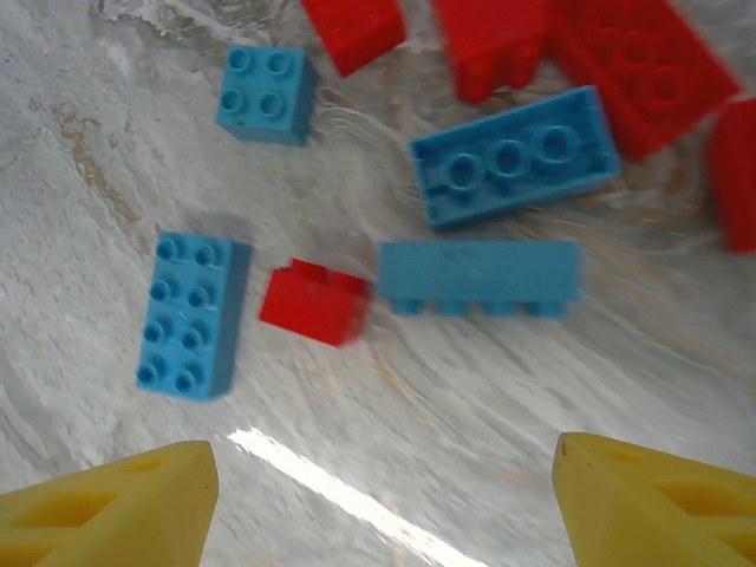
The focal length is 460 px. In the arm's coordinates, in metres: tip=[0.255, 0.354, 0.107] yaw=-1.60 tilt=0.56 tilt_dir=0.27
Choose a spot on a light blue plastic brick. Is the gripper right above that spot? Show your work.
Light blue plastic brick: at (547, 150)
Going straight down, the gripper lands at: (426, 395)
Gap right in the picture ≈ 0.046 m
Gap up in the picture ≈ 0.086 m
Picture right, in the arm's axes = (cos(yaw), sin(yaw)) = (cos(-1.60), sin(-1.60)) = (-0.029, -1.000)
Picture up, in the arm's axes = (-sin(yaw), cos(yaw)) = (1.000, -0.029)
Move = gap right * picture right + gap up * picture up = 0.046 * (-0.029, -1.000) + 0.086 * (1.000, -0.029) = (0.085, -0.048) m
New position = tip + move = (0.255, 0.354) + (0.085, -0.048) = (0.340, 0.306) m
Length of the move = sqrt(0.085^2 + (-0.048)^2) = 0.098 m
Lined up (within 0.02 m)? 0.098 >= 0.02, so no
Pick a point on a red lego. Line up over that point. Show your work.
Red lego: at (313, 301)
Going straight down, the gripper lands at: (426, 395)
Gap right in the picture ≈ -0.034 m
Gap up in the picture ≈ 0.036 m
Picture right, in the arm's axes = (cos(yaw), sin(yaw)) = (cos(-1.60), sin(-1.60)) = (-0.029, -1.000)
Picture up, in the arm's axes = (-sin(yaw), cos(yaw)) = (1.000, -0.029)
Move = gap right * picture right + gap up * picture up = -0.034 * (-0.029, -1.000) + 0.036 * (1.000, -0.029) = (0.037, 0.033) m
New position = tip + move = (0.255, 0.354) + (0.037, 0.033) = (0.292, 0.387) m
Length of the move = sqrt(0.037^2 + 0.033^2) = 0.050 m
Lined up to begin with (within 0.02 m)? 0.050 >= 0.02, so no
